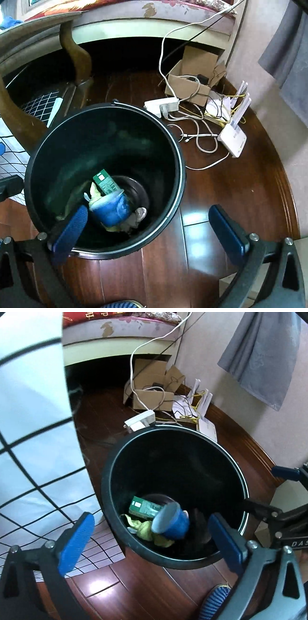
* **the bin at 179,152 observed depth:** 7.7 inches
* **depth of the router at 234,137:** 19.8 inches
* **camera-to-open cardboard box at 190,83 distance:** 22.3 inches
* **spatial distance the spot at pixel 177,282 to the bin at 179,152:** 14.3 inches
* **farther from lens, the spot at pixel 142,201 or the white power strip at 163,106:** the white power strip at 163,106
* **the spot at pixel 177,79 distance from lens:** 22.4 inches
